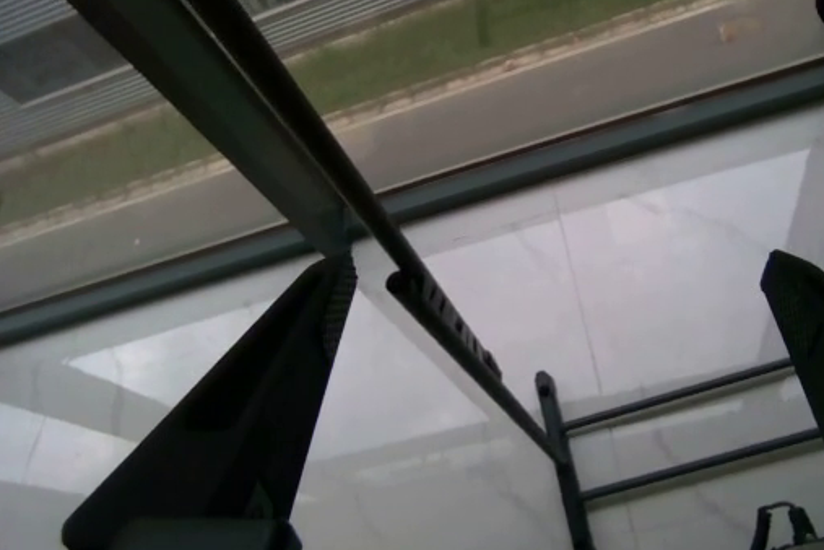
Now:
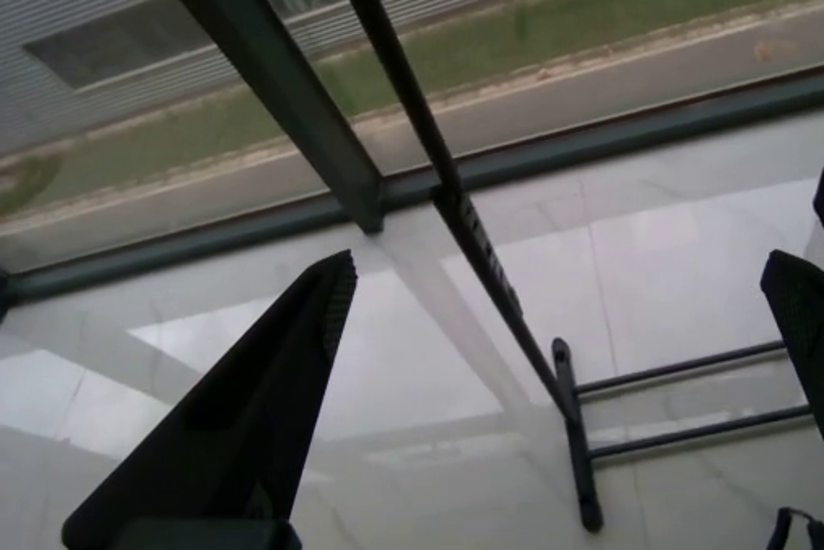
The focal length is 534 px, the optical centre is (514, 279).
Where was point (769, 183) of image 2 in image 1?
[752, 193]
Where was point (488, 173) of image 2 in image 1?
[459, 193]
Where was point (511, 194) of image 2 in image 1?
[485, 213]
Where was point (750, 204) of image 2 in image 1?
[733, 216]
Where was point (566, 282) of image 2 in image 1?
[548, 307]
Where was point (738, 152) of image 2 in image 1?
[719, 161]
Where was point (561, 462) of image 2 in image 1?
[552, 504]
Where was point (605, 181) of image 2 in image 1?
[583, 197]
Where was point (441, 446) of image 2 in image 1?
[426, 492]
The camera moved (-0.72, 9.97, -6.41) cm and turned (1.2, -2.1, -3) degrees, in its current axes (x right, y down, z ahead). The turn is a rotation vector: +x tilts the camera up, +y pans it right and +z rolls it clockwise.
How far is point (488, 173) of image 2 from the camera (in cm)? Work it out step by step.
Match in image 1: (459, 193)
Lens distortion: small
With the camera's turn undone = (459, 193) rotated by (-1.2, 2.1, 3) degrees = (483, 202)
Disparity in y = 202 - 173 = 29 px
Pixels from centre = 202 - 279 = -77 px
Depth = (focal length · move down - pixels from centre · move ahead) / disparity = (534 · 9.97 - (-77) · (-6.41)) / 29 = (5323.98 - 493.57) / 29 = 4830.41 / 29 = 166.6 cm
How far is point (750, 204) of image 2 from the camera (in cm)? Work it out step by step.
Match in image 1: (733, 216)
Lens distortion: small
With the camera's turn undone = (733, 216) rotated by (-1.2, 2.1, 3) degrees = (759, 239)
Disparity in y = 239 - 204 = 35 px
Pixels from centre = 239 - 279 = -40 px
Depth = (focal length · move down - pixels from centre · move ahead) / disparity = (534 · 9.97 - (-40) · (-6.41)) / 35 = (5323.98 - 256.4) / 35 = 5067.58 / 35 = 144.8 cm
